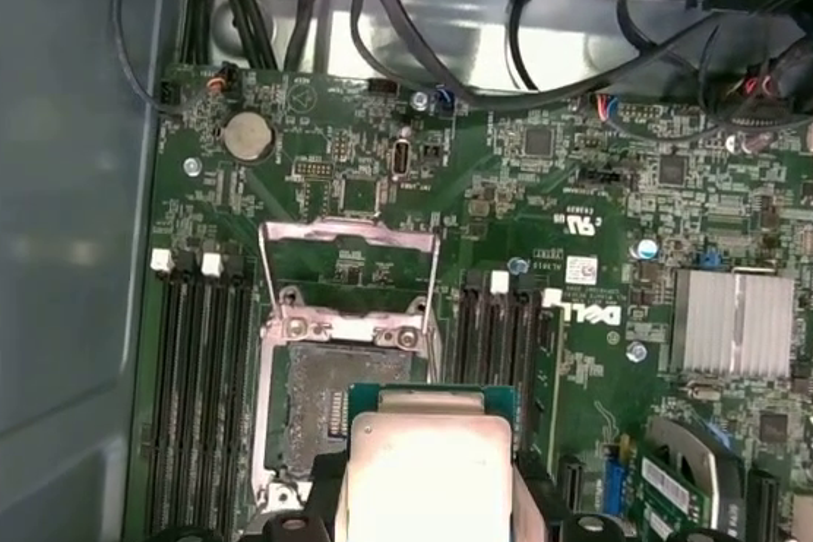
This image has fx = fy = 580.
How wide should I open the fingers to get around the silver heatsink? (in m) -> 0.05 m
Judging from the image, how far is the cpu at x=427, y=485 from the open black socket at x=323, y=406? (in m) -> 0.10 m
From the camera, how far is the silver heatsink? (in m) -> 0.23 m
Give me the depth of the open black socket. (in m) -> 0.24 m
